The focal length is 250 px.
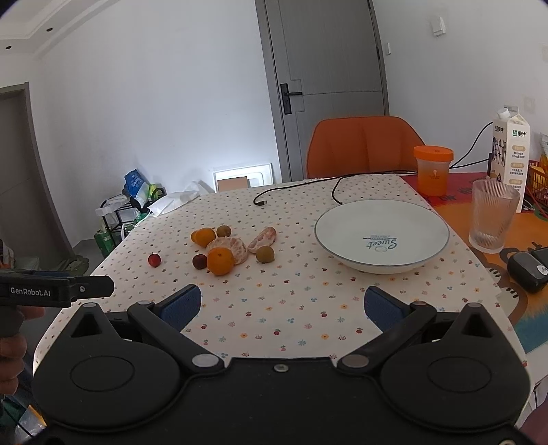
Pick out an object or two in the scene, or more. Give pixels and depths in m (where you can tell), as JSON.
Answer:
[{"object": "orange cup", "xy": [432, 170], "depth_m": 0.508}, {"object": "brown round fruit", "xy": [264, 254], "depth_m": 0.387}, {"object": "ribbed glass", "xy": [492, 219]}, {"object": "empty white plate", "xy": [343, 253]}, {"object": "small red fruit", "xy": [154, 259], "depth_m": 0.420}, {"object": "milk carton", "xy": [510, 154]}]

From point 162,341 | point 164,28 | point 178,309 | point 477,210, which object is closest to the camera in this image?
point 162,341

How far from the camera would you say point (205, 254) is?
17.37 inches

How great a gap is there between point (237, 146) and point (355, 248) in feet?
5.588

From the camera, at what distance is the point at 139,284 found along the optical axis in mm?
377

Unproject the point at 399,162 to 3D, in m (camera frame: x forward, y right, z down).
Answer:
(0.875, 0.446, -0.243)

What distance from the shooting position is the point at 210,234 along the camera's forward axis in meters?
0.456

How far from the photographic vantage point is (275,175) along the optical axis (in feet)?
6.508

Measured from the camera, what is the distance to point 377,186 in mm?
620

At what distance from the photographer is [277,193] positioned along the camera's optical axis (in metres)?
0.677

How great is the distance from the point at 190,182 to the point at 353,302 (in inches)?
78.00

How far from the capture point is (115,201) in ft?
6.157

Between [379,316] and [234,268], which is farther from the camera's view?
[234,268]

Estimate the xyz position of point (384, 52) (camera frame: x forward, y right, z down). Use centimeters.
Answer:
(146.4, 76.5, -129.5)

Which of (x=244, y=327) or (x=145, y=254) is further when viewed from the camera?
(x=145, y=254)

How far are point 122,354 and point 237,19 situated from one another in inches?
83.83

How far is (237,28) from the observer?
4.827 feet

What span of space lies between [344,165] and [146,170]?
5.855 feet
